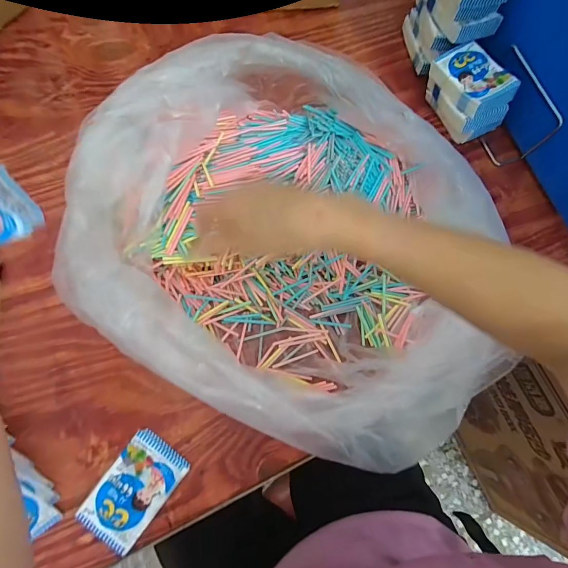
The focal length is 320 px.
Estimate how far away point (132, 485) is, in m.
0.35
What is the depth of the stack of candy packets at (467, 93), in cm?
47.8
